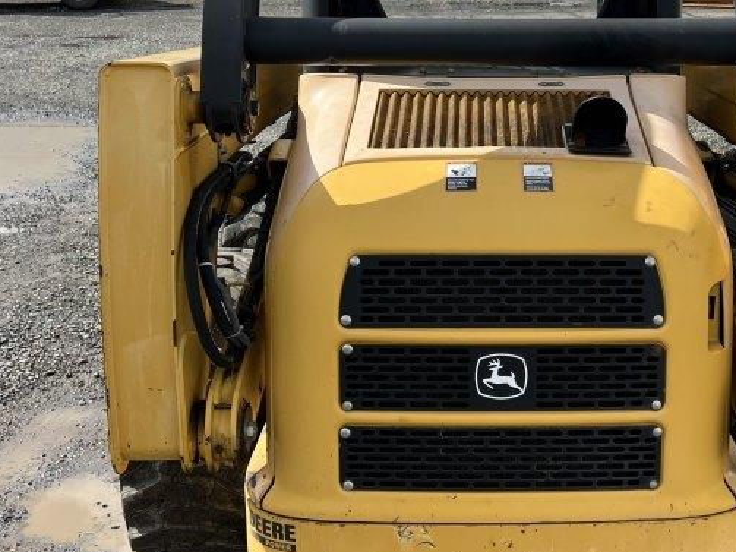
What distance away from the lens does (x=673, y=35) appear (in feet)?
8.75

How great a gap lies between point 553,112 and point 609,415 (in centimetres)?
81

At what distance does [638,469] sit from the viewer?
254 cm

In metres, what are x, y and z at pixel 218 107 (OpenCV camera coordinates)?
(-0.32, -0.36, 2.53)

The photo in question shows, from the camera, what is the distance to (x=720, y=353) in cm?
251

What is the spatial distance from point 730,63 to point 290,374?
4.10 feet

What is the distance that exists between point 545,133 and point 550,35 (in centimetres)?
24

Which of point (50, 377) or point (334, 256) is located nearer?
point (334, 256)

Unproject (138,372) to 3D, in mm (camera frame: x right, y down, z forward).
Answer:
(-506, 212, 2662)

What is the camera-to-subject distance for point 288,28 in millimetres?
2678

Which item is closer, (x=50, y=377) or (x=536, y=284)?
(x=536, y=284)

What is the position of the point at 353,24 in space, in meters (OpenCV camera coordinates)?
(-0.03, -0.59, 2.71)

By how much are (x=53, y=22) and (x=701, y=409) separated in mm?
18692

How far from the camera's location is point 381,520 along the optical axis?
2.54 metres

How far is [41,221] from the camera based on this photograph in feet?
24.5

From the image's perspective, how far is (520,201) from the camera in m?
2.42

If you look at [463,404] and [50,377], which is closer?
[463,404]

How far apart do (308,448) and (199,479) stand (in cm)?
61

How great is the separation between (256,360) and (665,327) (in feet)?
3.40

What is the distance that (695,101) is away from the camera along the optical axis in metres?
3.47

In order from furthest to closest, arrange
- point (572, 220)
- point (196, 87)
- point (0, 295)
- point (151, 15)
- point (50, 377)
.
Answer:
point (151, 15) > point (0, 295) > point (50, 377) > point (196, 87) > point (572, 220)

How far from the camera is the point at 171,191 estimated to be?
102 inches

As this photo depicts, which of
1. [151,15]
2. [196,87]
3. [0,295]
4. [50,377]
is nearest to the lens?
[196,87]
